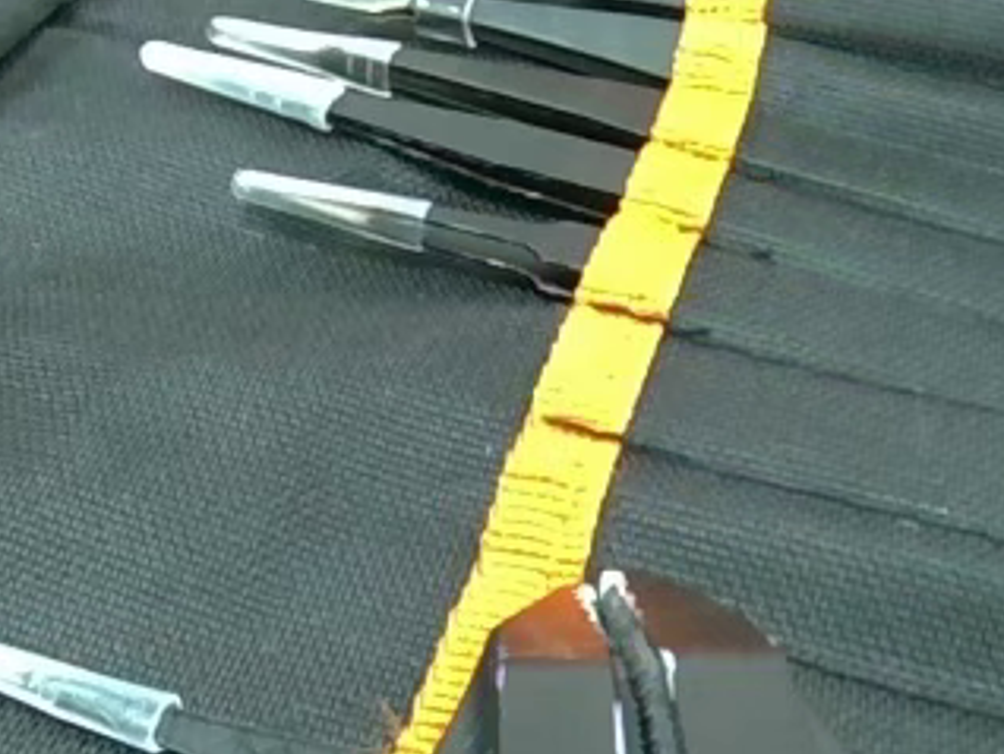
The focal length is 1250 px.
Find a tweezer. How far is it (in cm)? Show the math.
Pixel: (591, 105)
Edges: (210, 36), (651, 118)
Apparent size = sqrt((651 - 210)^2 + (118 - 36)^2) = 449 px
True size ≈ 5.7 cm
Distance = focal length * true size / apparent size = 1250 * 5.7 / 449 = 15.9 cm
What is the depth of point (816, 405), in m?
0.12
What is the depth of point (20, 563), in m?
0.12
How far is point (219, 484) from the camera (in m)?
0.12
